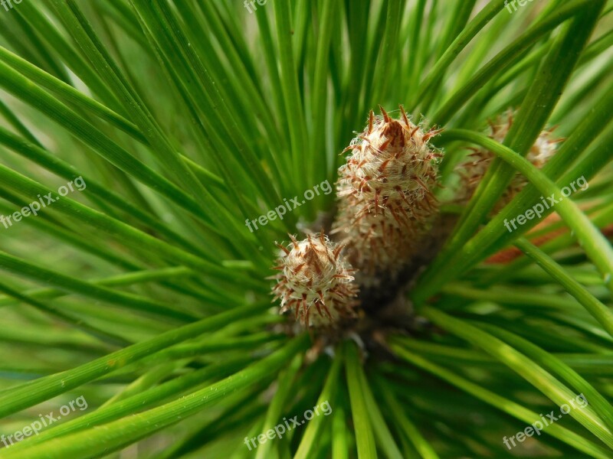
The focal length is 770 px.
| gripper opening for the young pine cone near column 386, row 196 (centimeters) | 1.3 |
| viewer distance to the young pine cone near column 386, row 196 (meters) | 0.099 |
